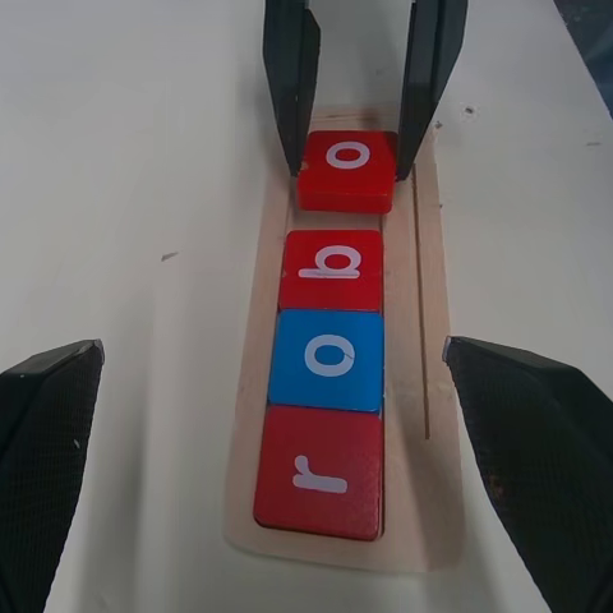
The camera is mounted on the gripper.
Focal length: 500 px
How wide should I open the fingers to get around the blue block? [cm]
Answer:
2.8
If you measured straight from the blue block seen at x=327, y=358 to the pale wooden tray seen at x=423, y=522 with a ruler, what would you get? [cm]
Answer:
4.4
